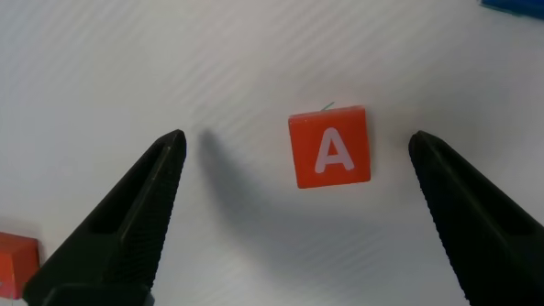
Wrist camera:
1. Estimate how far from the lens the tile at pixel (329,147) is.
About 11.7 centimeters
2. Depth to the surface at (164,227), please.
About 9.9 centimeters
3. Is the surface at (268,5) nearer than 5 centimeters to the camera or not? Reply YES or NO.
NO
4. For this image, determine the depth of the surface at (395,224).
About 13.7 centimeters
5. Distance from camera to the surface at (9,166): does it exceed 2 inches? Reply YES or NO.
YES
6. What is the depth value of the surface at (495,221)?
About 7.6 centimeters
